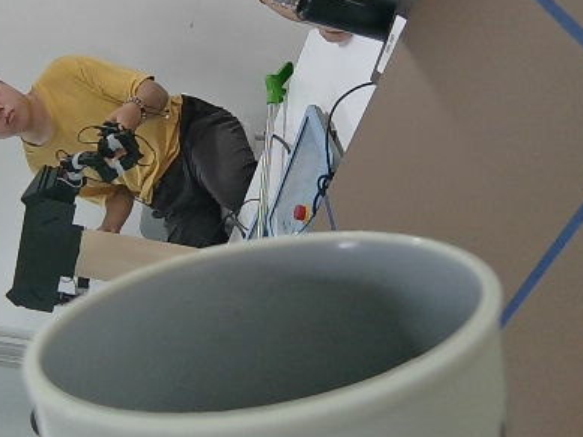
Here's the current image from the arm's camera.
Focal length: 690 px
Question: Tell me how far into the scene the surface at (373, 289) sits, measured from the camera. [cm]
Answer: about 16 cm

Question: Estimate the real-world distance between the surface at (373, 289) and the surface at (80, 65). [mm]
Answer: about 2165 mm

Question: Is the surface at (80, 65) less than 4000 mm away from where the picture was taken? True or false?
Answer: true

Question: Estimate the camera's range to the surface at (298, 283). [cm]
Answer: about 16 cm

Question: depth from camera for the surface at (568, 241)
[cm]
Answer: about 50 cm

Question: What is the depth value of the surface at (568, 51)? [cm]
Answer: about 53 cm

